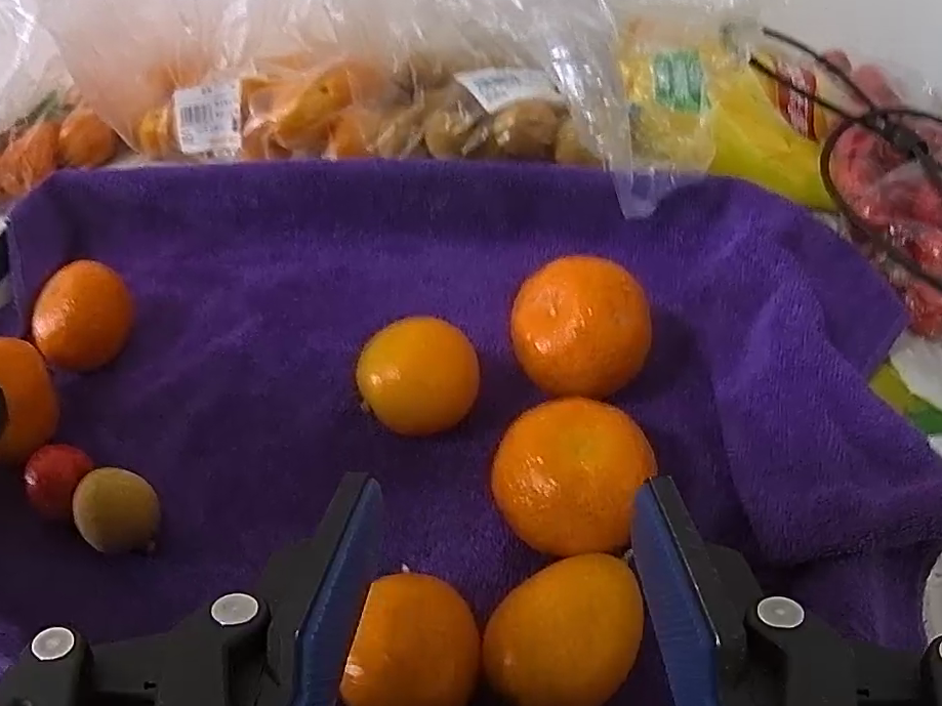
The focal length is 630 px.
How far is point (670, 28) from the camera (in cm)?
23.3
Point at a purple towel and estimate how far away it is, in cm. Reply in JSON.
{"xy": [264, 273], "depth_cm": 24.2}
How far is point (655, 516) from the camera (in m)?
0.096
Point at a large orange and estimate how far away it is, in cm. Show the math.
Pixel: (572, 466)
Endpoints: (540, 552), (599, 402)
Size in the image = sqrt((599 - 540)**2 + (552 - 402)**2) = 161 px
Real size ~ 4.0 cm
Distance = focal length * real size / size in the image = 630 * 4.0 / 161 = 15.7 cm
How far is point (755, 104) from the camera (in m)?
0.276
